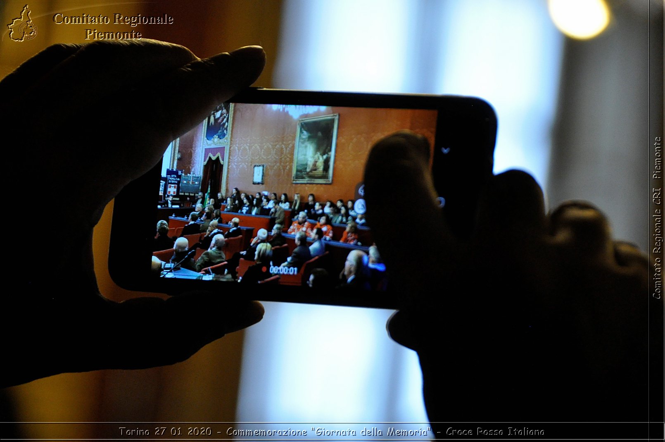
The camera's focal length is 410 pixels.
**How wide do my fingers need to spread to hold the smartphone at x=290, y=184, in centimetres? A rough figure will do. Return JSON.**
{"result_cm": 8}

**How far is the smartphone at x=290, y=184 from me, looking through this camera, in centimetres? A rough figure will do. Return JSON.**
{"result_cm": 15}

